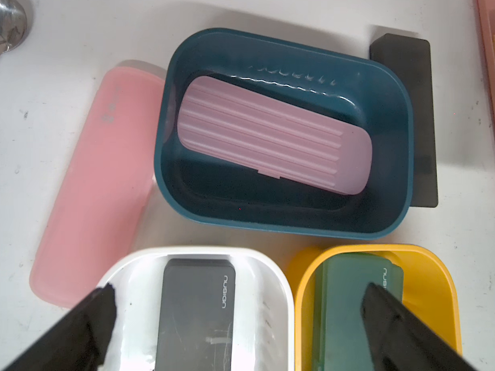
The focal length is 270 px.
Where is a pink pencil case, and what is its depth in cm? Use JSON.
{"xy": [237, 125], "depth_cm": 27.8}
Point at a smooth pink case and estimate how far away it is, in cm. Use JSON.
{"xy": [88, 238], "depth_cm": 25.4}
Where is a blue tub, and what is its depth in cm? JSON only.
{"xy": [349, 88], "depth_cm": 30.9}
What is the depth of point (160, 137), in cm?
22.8
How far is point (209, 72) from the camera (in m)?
0.29
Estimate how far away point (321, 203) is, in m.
0.31
